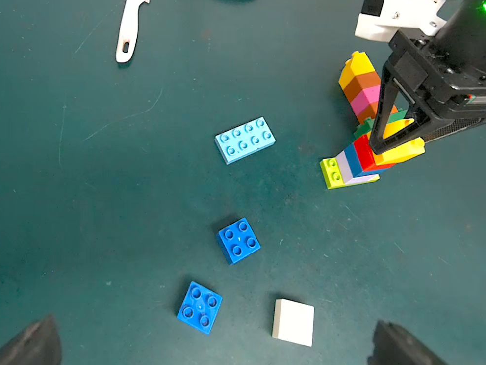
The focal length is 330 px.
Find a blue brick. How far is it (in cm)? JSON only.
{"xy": [203, 303], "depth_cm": 30.2}
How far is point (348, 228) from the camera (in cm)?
36.0
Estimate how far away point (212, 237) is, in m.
0.336
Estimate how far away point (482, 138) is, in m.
0.434
